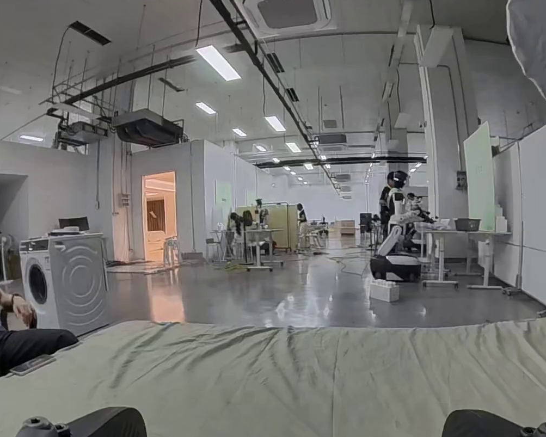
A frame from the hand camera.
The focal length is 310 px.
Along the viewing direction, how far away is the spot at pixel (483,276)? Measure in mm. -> 3856 millimetres
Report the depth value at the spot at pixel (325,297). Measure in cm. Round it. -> 355 centimetres
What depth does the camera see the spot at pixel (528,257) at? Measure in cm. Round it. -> 257 centimetres
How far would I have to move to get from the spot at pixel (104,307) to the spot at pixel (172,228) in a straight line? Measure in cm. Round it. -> 530 centimetres
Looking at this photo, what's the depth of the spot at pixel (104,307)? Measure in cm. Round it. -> 246 centimetres
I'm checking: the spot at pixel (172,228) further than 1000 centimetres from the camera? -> no
